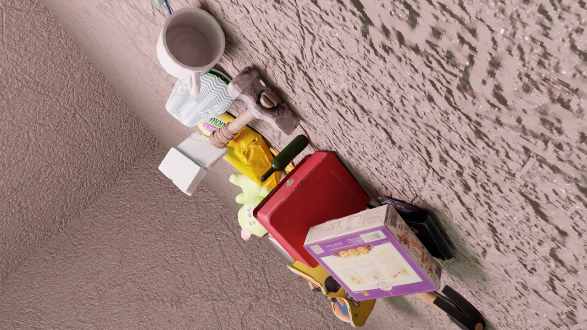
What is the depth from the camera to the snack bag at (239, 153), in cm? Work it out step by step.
Edge pixels: (204, 121), (279, 182)
Real size parallel to the image plane ≈ 23.2 cm
Size in the image = √((279 - 204)² + (182 - 121)²) = 97 px
Focal length ≈ 420 px
Distance = focal length × real size / size in the image = 420 × 23.2 / 97 = 100.5 cm
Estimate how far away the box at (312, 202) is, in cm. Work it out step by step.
Edge pixels: (349, 172), (280, 244)
Real size parallel to the image plane ≈ 16.5 cm
Size in the image = √((349 - 280)² + (244 - 172)²) = 100 px
Distance = focal length × real size / size in the image = 420 × 16.5 / 100 = 69.3 cm
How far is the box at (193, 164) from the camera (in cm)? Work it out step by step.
Edge pixels: (208, 138), (172, 182)
Real size parallel to the image plane ≈ 13.0 cm
Size in the image = √((208 - 172)² + (182 - 138)²) = 57 px
Distance = focal length × real size / size in the image = 420 × 13.0 / 57 = 95.8 cm
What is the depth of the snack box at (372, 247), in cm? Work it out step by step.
Edge pixels: (308, 252), (430, 253)
Real size parallel to the image plane ≈ 17.7 cm
Size in the image = √((430 - 308)² + (253 - 252)²) = 122 px
Distance = focal length × real size / size in the image = 420 × 17.7 / 122 = 60.9 cm
